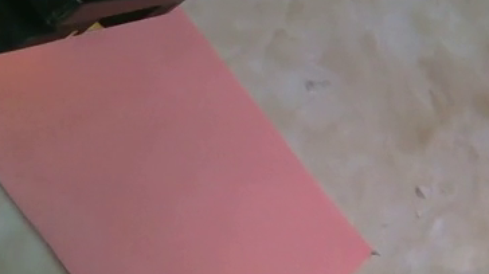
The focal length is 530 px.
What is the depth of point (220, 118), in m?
0.211
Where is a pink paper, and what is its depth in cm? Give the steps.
Position in the image: (121, 134)
Endpoints: (51, 246), (246, 93)
Size in the image = √((246 − 51)² + (246 − 93)²) = 248 px
Actual size ≈ 9.4 cm
Distance from the camera = focal length × actual size / size in the image = 530 × 9.4 / 248 = 20.1 cm
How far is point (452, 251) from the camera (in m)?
0.248
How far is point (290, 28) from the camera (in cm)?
24.8
